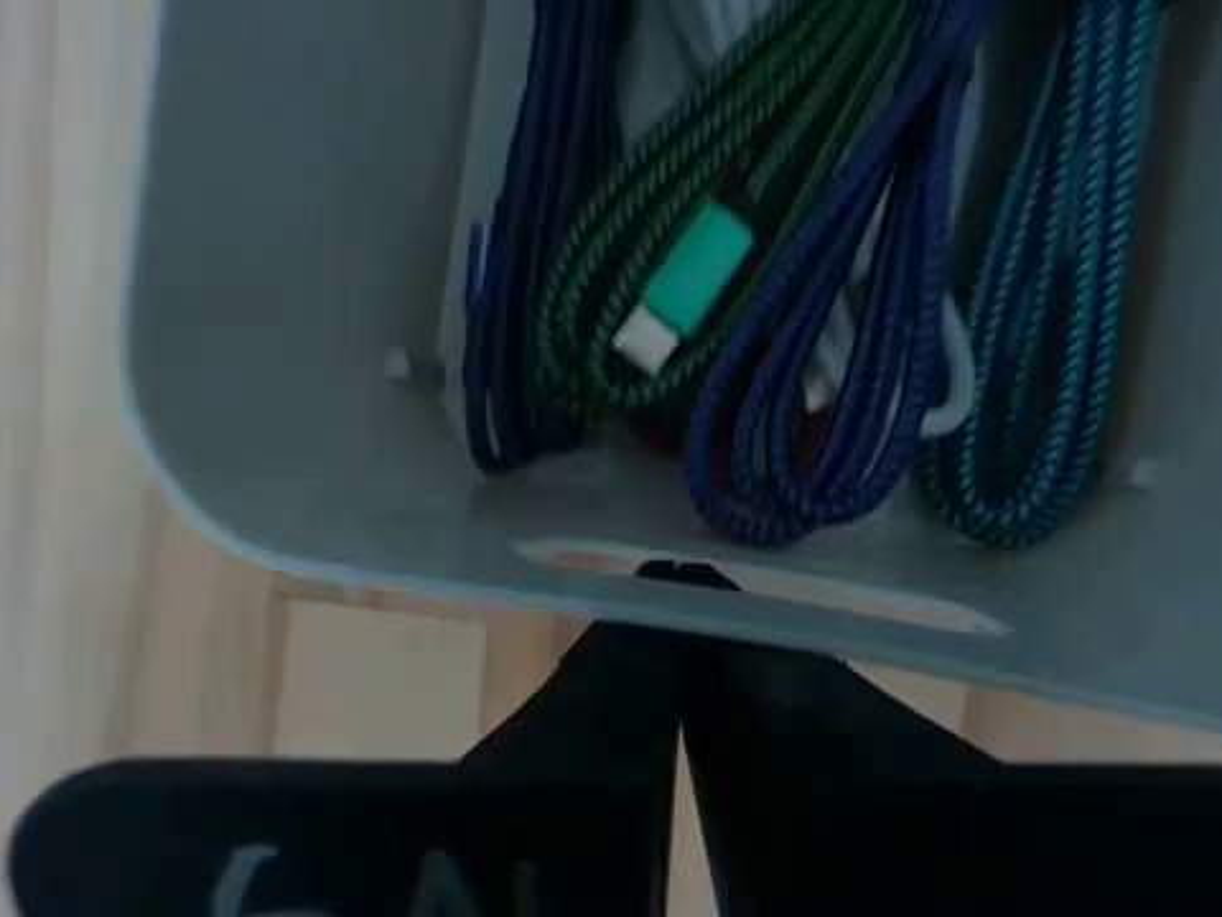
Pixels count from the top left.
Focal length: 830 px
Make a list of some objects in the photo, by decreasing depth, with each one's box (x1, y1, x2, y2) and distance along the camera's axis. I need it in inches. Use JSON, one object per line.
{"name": "dark blue braided cable", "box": [461, 0, 634, 474], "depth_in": 5.6}
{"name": "teal braided cable", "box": [919, 0, 1156, 548], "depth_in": 5.4}
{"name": "dark blue braided cable", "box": [685, 0, 988, 545], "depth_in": 5.1}
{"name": "green braided cable", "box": [532, 0, 914, 418], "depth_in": 5.0}

